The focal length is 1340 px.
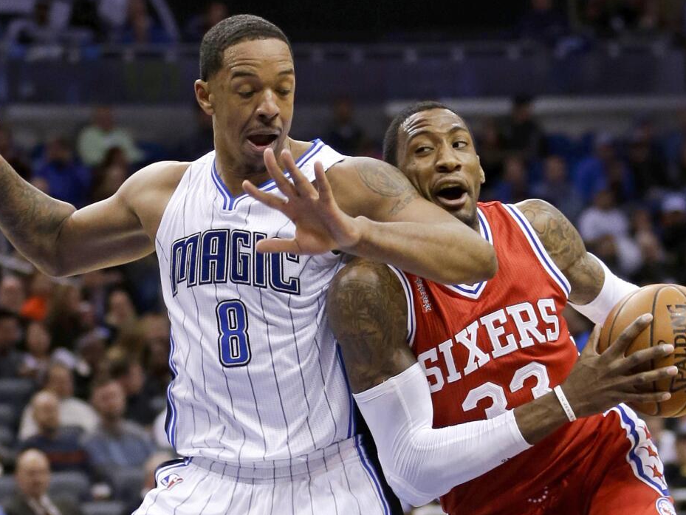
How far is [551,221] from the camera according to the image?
447 cm

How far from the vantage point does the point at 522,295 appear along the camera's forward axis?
4221 mm

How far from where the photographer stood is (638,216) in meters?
13.0

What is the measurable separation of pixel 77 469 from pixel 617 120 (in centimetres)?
898

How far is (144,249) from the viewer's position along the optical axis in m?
4.60

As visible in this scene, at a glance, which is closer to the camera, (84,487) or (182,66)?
(84,487)

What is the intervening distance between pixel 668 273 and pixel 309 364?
8.94m

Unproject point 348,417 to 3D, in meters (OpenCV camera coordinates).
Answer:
(0.02, 0.48, 4.02)

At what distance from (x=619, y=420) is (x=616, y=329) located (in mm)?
467

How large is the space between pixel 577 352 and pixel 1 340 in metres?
6.64

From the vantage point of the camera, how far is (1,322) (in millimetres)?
10075

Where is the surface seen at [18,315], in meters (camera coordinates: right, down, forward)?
(-2.50, 0.44, 10.36)

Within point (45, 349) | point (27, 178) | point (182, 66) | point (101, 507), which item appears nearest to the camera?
point (101, 507)

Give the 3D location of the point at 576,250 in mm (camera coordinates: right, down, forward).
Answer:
(780, -25, 4494)

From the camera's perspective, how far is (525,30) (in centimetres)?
1597

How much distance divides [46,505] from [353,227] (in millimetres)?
5311

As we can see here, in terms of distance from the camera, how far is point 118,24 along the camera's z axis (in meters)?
15.4

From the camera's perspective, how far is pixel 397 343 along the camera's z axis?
4045mm

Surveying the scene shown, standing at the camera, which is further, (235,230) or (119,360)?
(119,360)

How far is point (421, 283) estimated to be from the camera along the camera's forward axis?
13.7 ft

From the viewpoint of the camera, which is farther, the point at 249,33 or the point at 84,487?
the point at 84,487

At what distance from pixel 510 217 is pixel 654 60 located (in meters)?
11.8

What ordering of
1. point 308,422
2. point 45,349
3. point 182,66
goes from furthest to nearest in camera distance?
point 182,66 > point 45,349 > point 308,422
